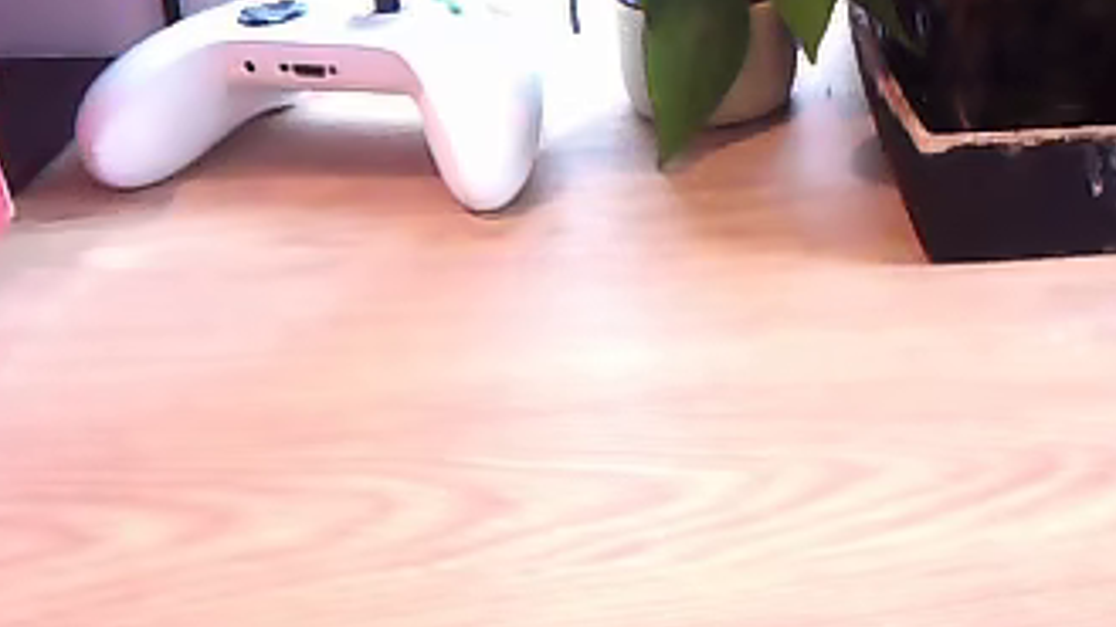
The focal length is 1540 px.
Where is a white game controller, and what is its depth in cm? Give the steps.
Position in the image: (269, 49)
Edges: (107, 72), (540, 100)
Size in pixels = √((540 - 107)² + (100 - 72)²) = 434 px
True size ≈ 14.7 cm
Distance = focal length × true size / size in pixels = 1540 × 14.7 / 434 = 52.2 cm
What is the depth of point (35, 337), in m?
0.443
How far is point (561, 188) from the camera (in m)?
0.513
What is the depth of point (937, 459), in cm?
37.3
